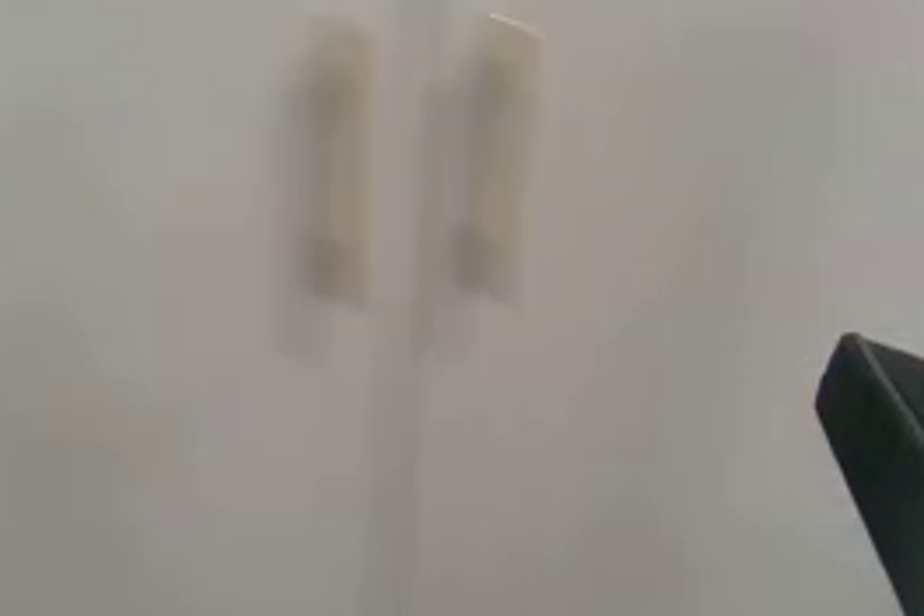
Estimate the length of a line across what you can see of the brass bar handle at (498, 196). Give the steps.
Physical span ≈ 13.8 cm
Edges: (490, 294), (514, 23)
Span in pixels = √((514 - 490)² + (294 - 23)²) = 272 px
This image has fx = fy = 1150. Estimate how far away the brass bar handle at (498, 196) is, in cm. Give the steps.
Depth = focal length × physical span / span in pixels = 1150 × 13.8 / 272 = 58.3 cm
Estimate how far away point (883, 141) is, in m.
0.601
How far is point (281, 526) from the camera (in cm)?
67.7
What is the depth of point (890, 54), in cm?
57.4
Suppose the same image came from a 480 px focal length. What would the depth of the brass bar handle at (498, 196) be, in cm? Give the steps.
Depth = focal length × physical span / span in pixels = 480 × 13.8 / 272 = 24.4 cm
